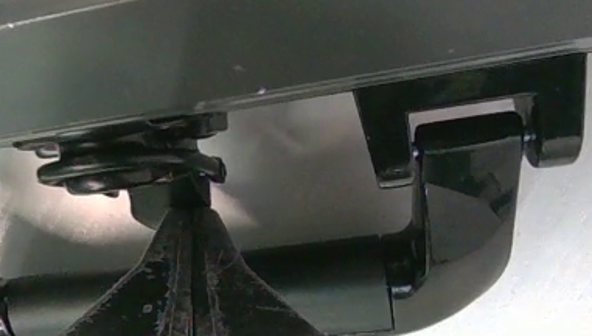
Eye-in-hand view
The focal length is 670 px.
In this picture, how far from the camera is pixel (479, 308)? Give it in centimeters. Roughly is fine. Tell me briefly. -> The distance from the camera to pixel (479, 308) is 17 centimeters.
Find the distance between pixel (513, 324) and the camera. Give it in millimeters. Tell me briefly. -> Measured from the camera, pixel (513, 324) is 169 millimeters away.
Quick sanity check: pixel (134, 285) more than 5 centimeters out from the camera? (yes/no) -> Yes.
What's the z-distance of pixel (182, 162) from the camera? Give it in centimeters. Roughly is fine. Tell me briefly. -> From where the picture was taken, pixel (182, 162) is about 12 centimeters away.
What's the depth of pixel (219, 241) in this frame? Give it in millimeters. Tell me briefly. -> Relative to the camera, pixel (219, 241) sits at a depth of 120 millimeters.
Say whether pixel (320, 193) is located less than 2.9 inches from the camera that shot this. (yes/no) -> No.
